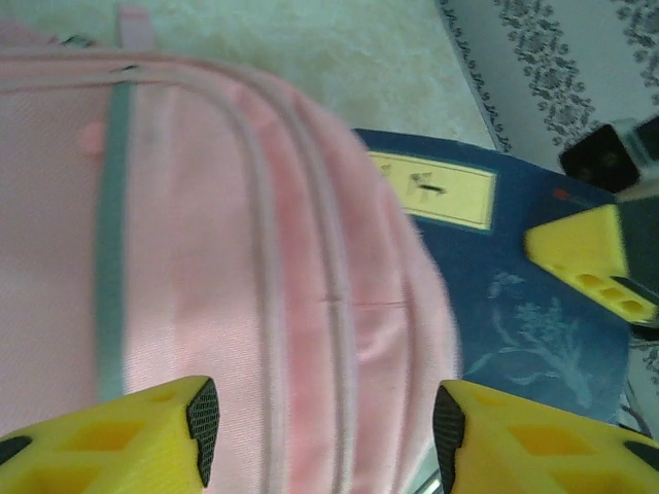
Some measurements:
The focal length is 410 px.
1. Is the pink strap at pixel (136, 30) inside 300 mm of the manipulator's finger tips?
Nope
2. Is the bag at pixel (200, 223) inside 100 mm of the manipulator's finger tips?
Yep
3. Is the blue cover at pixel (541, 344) inside 80 mm of the manipulator's finger tips?
Nope
